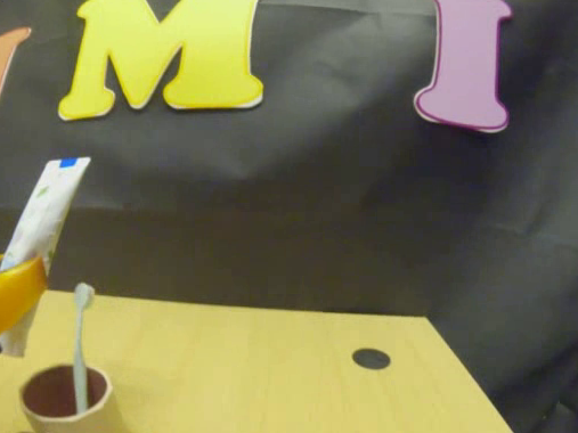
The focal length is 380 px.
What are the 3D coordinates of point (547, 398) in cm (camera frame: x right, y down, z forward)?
(55.6, 39.1, 52.9)

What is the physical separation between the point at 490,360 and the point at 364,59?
24.10 inches

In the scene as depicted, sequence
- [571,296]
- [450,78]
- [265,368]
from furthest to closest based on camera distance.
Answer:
[571,296]
[450,78]
[265,368]

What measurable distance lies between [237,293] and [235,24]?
0.490 metres

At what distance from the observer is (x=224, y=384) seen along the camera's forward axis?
0.373 m

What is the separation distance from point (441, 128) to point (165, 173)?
15.79 inches

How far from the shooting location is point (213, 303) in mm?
581

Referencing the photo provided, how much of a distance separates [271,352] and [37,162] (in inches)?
20.96

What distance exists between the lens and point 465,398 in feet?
1.174

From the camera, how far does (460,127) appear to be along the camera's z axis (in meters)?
0.474

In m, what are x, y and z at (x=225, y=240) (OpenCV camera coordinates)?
(-0.096, 0.040, 0.544)

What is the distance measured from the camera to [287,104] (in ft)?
1.614

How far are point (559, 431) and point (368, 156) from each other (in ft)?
2.407

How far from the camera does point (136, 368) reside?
382mm

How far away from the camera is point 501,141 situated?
1.567 ft

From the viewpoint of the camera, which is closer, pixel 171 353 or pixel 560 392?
pixel 171 353

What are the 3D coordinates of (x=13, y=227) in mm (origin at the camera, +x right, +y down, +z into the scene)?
(-506, -12, 535)

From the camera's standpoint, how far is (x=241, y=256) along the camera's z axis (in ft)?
1.813

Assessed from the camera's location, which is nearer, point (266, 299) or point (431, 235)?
point (431, 235)

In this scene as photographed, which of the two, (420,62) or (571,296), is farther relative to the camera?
(571,296)

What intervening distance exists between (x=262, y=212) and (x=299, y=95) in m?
0.200

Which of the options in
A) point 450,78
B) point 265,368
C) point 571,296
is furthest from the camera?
point 571,296

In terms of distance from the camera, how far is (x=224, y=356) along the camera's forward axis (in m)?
0.434
